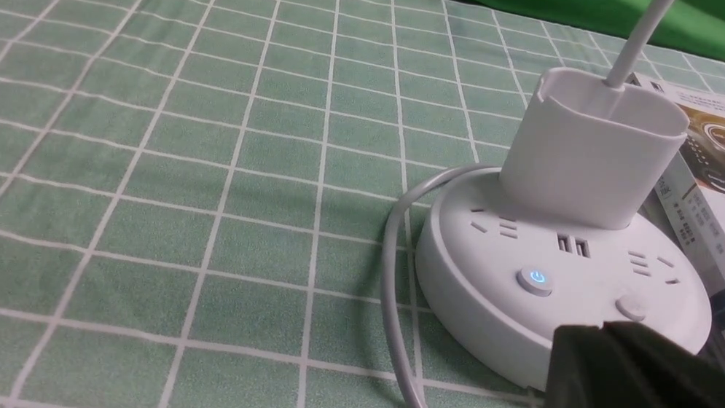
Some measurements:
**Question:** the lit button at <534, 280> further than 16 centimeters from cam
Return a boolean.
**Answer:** true

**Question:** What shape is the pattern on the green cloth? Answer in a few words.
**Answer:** A grid of squares

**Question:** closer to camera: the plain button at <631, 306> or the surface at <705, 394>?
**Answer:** the surface at <705, 394>

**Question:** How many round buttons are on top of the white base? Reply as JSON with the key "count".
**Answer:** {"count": 2}

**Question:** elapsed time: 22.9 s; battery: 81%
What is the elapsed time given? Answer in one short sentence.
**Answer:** The elapsed time is 22.9 s.

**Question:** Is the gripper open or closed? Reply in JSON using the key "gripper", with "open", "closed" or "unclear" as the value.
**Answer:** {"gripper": "unclear"}

